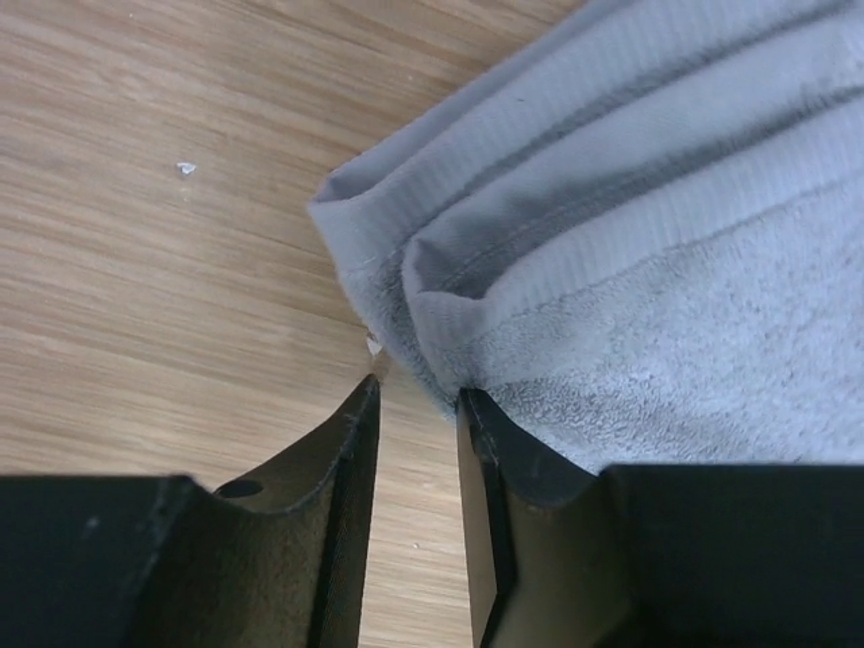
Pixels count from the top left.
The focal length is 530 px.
Q1. State the distance between the gripper fingertips and the light grey towel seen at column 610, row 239.
A1. roughly 65 mm

